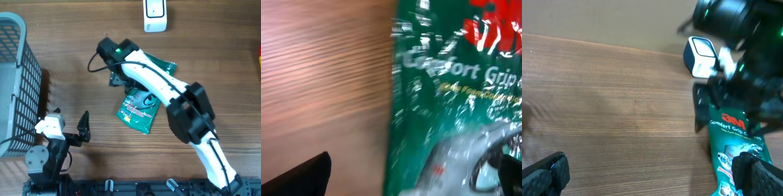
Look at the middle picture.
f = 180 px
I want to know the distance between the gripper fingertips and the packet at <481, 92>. ~0.070 m
